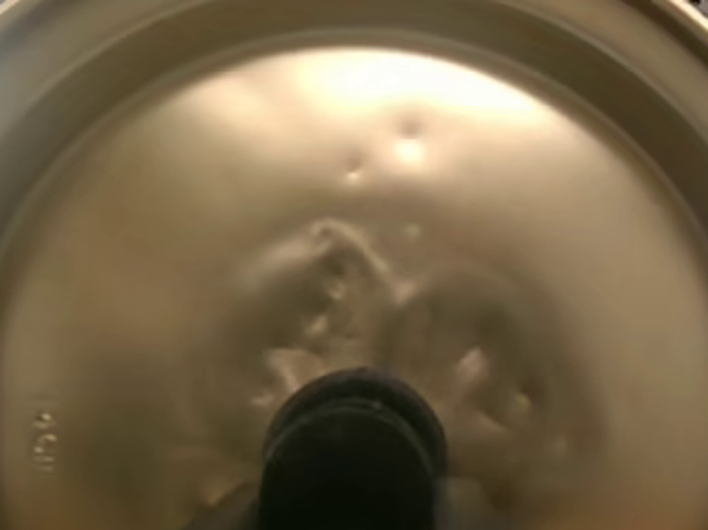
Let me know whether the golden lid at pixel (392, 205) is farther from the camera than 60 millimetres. Yes.
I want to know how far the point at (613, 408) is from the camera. ~143 millimetres.
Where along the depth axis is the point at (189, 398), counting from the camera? ~151 millimetres.
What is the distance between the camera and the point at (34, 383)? ~155 millimetres.
